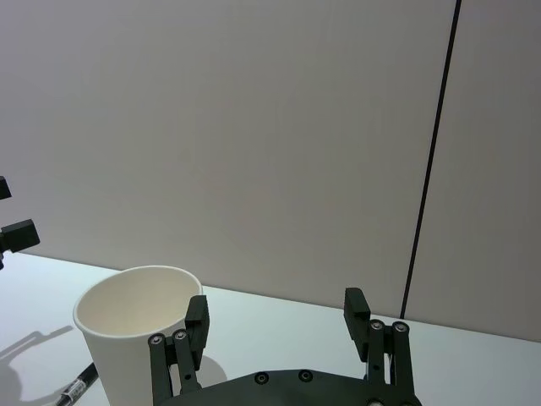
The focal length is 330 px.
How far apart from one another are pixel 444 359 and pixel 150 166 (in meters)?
0.399

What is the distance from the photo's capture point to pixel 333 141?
0.346 m

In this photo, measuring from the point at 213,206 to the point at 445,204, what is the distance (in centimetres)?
26.0

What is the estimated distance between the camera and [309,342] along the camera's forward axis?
366 millimetres

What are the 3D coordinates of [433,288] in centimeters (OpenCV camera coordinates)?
(18.6, 9.6, 37.5)

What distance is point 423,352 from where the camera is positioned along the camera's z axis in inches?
13.99

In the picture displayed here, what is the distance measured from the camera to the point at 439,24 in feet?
0.938

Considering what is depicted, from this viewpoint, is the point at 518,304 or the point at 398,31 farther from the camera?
the point at 518,304

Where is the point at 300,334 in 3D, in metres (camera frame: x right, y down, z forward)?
(0.036, 0.148, 0.376)

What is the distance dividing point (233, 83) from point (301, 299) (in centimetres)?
27.2

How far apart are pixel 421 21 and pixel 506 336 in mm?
348

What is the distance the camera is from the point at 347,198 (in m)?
0.363

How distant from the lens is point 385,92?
0.316 meters

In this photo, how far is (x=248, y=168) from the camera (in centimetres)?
38.2

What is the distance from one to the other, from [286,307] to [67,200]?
34.1 centimetres

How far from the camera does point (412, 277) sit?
1.237ft

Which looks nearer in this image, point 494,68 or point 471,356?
point 494,68

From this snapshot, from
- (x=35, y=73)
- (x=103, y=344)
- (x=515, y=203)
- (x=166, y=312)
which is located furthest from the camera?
(x=35, y=73)

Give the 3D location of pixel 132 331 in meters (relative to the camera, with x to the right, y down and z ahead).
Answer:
(-0.112, 0.105, 0.270)

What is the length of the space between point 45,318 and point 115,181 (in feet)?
0.610

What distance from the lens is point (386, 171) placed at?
0.342m

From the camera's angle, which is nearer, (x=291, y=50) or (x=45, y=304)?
(x=291, y=50)

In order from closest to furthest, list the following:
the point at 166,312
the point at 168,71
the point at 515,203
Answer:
the point at 166,312
the point at 515,203
the point at 168,71
